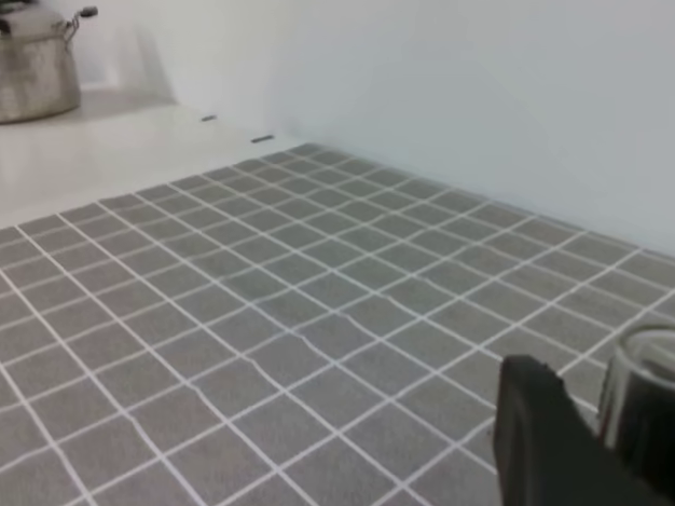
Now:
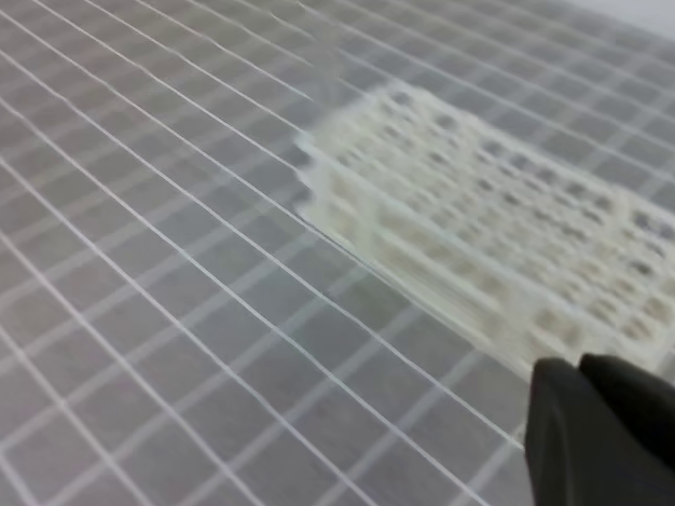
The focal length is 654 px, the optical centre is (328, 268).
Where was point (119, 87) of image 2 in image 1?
[87, 471]
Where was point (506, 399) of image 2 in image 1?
out of view
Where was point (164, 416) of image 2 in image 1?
out of view
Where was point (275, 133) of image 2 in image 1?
out of view
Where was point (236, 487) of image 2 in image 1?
out of view
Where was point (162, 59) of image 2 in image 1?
[176, 409]
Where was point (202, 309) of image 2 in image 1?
out of view
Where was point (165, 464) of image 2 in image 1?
out of view
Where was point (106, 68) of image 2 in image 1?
[80, 425]
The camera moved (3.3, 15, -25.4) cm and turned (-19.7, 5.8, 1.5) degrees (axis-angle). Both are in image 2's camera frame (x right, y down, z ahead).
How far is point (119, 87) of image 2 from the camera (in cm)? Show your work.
Same point in image 1: (87, 471)
Lens distortion: small
Corrected for the turn = (87, 471) rotated by (19.7, -5.8, -1.5) degrees = (24, 250)
Parallax in y = 250 − 87 = 163 px
Pixels from centre = 250 − 268 = -18 px
Depth = (focal length × move down − pixels from centre × move ahead) ÷ parallax = (654 × 15 − (-18) × (-25.4)) ÷ 163 = (9810 − 457.2) ÷ 163 = 9352.8 ÷ 163 = 57.4 cm
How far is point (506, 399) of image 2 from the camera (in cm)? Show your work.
Same point in image 1: out of view, so can't triangulate
Depth by eye ≈ 36.4 cm
